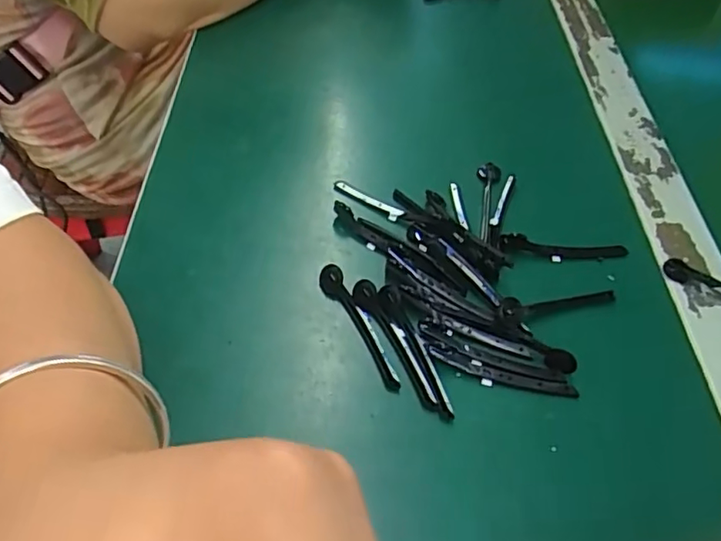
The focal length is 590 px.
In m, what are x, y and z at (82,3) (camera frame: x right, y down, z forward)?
(-0.197, -0.190, 0.415)

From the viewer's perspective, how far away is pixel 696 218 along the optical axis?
36.1 cm

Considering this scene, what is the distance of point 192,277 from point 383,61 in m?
0.334

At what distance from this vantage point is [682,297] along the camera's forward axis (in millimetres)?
323

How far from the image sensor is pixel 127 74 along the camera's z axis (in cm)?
65.1

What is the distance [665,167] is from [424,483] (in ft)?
0.900

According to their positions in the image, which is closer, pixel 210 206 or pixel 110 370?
pixel 110 370

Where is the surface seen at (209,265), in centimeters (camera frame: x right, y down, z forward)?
(-8.3, -0.3, 32.1)

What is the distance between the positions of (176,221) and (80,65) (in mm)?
390

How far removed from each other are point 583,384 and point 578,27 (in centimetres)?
34.0

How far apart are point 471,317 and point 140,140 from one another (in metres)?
0.514

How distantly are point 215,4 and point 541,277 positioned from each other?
31.8 cm

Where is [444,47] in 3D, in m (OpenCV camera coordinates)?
(0.079, -0.209, 0.552)

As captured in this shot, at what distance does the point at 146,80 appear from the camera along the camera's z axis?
2.153 feet

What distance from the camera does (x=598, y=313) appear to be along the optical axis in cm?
30.9

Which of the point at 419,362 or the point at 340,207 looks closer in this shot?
the point at 419,362

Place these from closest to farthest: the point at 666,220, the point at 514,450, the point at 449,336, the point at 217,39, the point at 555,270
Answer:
the point at 514,450 → the point at 449,336 → the point at 555,270 → the point at 666,220 → the point at 217,39

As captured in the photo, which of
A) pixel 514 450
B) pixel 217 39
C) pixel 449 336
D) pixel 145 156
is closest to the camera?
pixel 514 450

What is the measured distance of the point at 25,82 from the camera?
617 millimetres

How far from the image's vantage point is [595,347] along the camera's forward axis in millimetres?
295

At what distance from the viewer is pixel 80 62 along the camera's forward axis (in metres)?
0.614

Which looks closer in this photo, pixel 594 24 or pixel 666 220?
pixel 666 220

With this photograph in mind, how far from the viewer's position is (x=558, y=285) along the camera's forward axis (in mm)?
317
